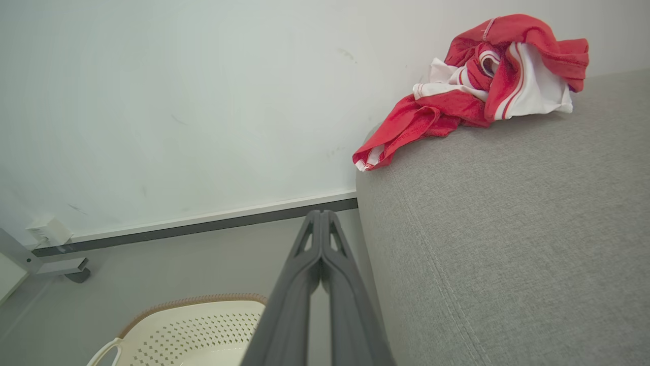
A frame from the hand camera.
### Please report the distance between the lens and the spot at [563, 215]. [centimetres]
19.2 cm.

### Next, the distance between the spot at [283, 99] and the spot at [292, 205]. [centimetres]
31.0 cm.

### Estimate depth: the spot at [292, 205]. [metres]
0.762 m.

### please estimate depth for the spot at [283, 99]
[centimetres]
57.7 cm.

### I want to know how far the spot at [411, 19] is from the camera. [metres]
0.481 m.

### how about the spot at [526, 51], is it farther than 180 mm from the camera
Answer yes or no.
Yes.

